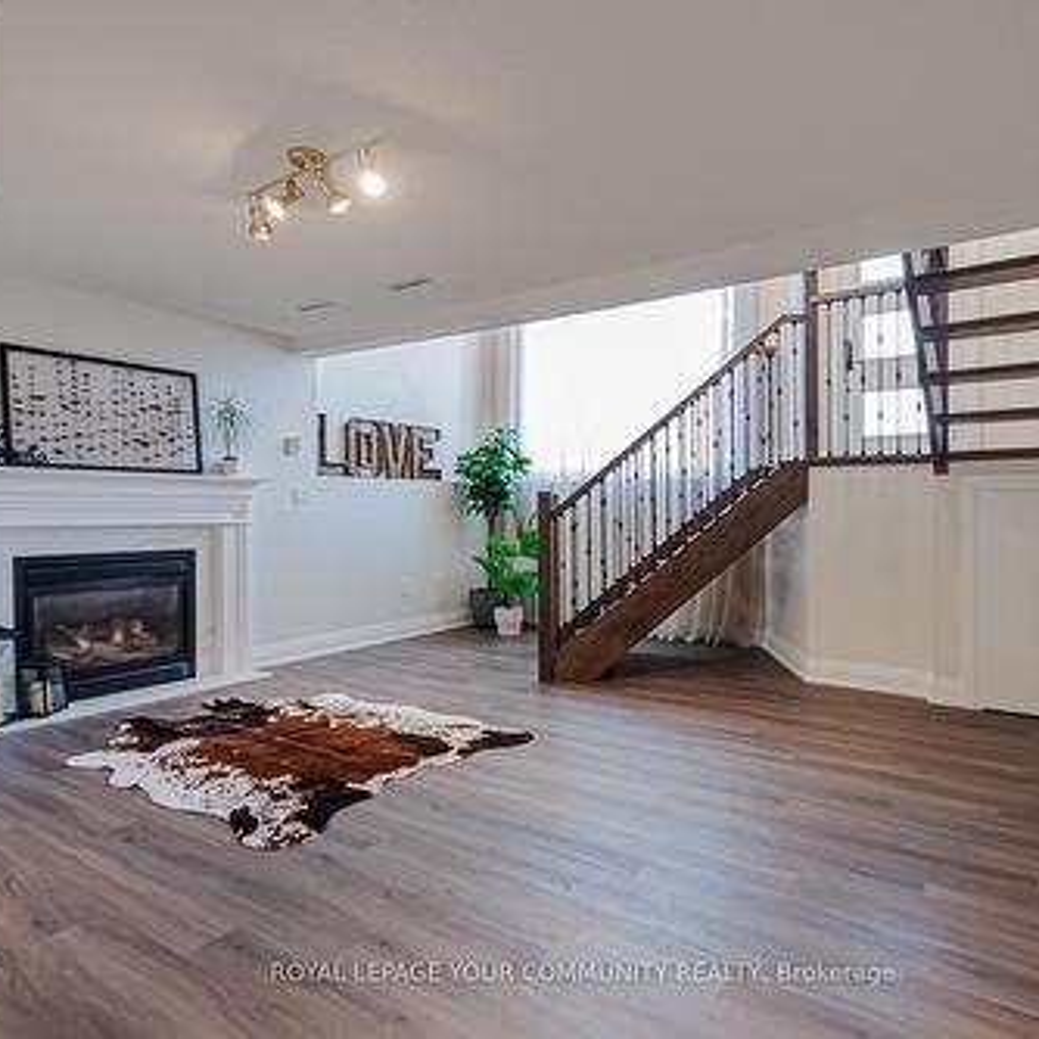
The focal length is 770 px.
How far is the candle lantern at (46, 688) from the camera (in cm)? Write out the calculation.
Edges: (43, 658), (43, 717)
Real size ≈ 31.3 cm
Size in the image = 717 - 658 = 59 px
Depth = focal length × real size / size in the image = 770 × 31.3 / 59 = 408.5 cm
